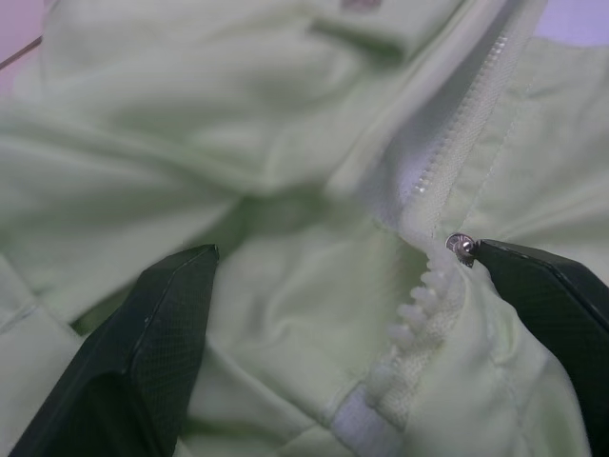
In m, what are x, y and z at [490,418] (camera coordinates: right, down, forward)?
(0.032, 0.032, 0.063)

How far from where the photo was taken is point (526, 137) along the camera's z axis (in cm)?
10.9

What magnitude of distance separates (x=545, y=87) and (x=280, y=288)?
10.2 cm

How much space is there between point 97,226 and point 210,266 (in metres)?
0.027

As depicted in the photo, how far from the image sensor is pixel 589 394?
0.065 meters

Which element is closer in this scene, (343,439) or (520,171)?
(343,439)

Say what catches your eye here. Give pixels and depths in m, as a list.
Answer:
- pale zip teeth [423, 296]: 0.073 m

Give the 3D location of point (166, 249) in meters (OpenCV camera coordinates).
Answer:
(-0.033, 0.005, 0.090)

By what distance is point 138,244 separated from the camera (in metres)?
0.087

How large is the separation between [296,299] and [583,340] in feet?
0.193

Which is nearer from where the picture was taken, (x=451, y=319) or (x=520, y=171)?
(x=451, y=319)

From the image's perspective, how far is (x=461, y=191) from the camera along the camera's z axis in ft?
0.341

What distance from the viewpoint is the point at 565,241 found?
102 millimetres

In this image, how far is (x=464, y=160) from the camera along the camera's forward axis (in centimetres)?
10.7

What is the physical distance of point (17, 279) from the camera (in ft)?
0.285

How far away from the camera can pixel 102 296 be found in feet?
0.276

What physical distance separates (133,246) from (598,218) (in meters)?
0.124

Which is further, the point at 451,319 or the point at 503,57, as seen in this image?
the point at 503,57
